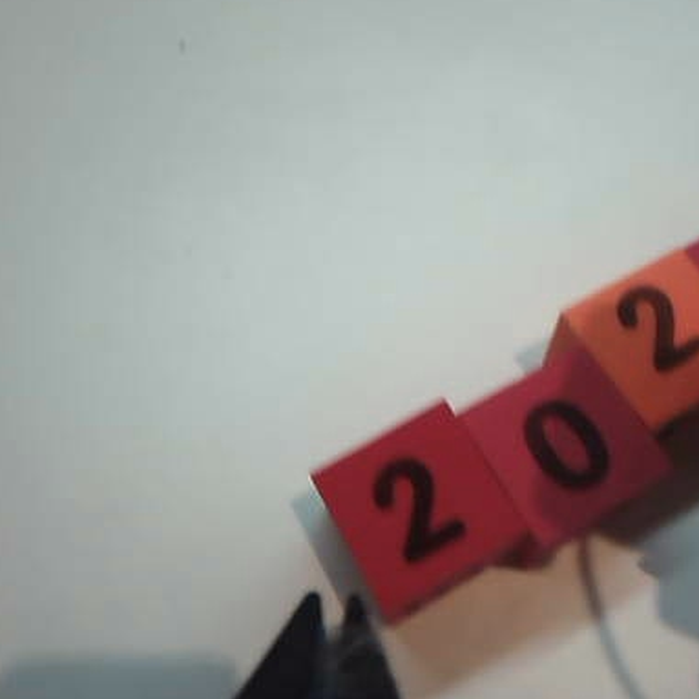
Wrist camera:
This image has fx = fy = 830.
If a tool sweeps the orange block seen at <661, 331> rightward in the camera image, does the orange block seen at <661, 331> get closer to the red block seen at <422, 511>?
no
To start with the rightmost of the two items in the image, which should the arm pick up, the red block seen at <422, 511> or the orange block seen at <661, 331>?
the orange block
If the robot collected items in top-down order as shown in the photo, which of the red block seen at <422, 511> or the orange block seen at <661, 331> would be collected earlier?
the orange block
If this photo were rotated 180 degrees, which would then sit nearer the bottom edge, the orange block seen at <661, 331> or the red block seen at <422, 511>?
the orange block
